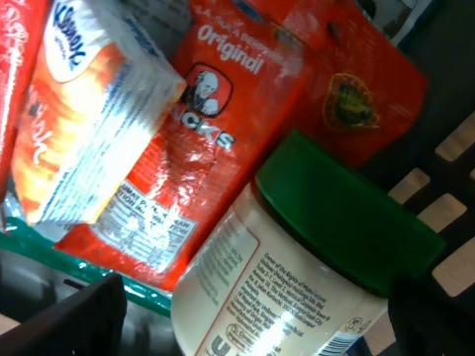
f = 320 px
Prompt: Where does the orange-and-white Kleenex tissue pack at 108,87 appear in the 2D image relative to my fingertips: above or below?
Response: Above

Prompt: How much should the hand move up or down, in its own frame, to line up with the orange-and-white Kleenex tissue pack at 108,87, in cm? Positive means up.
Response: 5.5

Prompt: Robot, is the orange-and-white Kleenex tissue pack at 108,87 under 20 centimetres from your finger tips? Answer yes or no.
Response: Yes

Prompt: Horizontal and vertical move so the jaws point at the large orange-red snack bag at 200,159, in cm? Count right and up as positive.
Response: [-2.0, 2.5]

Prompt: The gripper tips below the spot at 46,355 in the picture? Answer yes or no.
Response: No

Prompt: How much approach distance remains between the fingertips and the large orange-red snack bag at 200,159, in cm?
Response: 4.0

